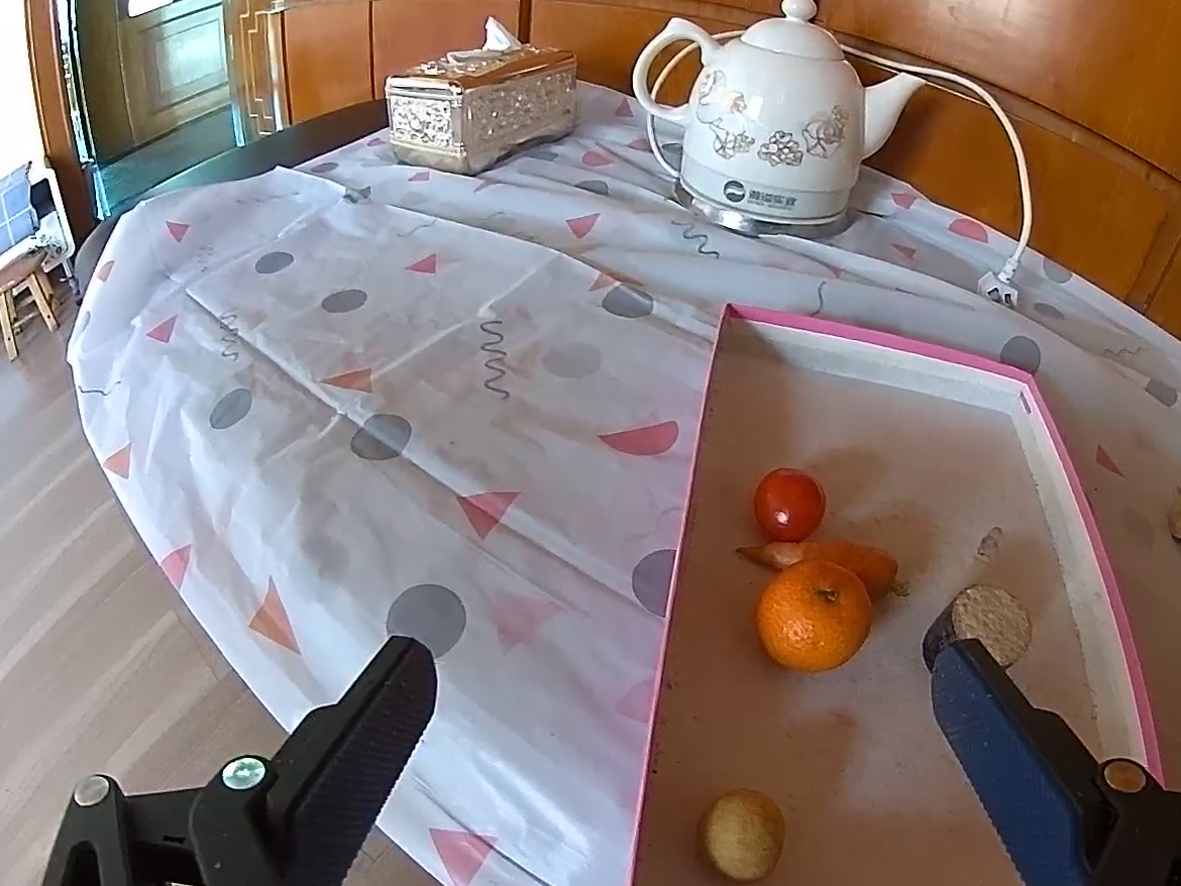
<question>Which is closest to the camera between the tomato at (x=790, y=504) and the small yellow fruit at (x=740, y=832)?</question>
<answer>the small yellow fruit</answer>
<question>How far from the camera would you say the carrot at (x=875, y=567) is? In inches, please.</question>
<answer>8.8 in</answer>
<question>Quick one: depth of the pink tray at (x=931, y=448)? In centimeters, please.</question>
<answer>30.8 cm</answer>
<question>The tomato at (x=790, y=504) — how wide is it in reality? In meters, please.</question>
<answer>0.029 m</answer>
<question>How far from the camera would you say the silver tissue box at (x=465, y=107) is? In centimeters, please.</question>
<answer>46.1 cm</answer>
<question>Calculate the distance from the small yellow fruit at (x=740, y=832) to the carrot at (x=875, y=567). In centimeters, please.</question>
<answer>11.2 cm</answer>
